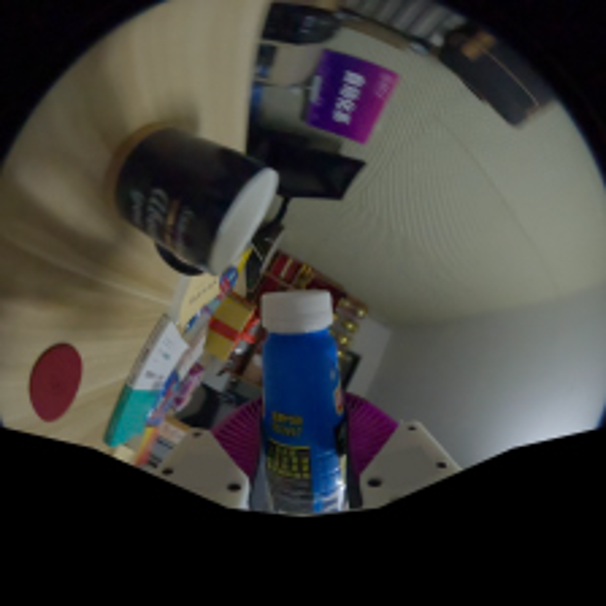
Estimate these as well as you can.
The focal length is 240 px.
Taking depth into account, point <158, 223> and the black cup seen at <196, 198> are 4 centimeters apart.
Between point <320, 280> and the black cup seen at <196, 198>, the greater distance from the camera belongs to point <320, 280>.
The scene depth at point <466, 382> is 189 centimeters.
Measured in 3D, the distance from point <417, 328> to point <439, 423> is 157 centimeters.
The camera is separated from point <158, 223> by 12 centimeters.
Seen from the camera, point <396, 266> lies at a depth of 230 centimeters.
Looking through the camera, point <417, 328> is about 321 centimeters away.
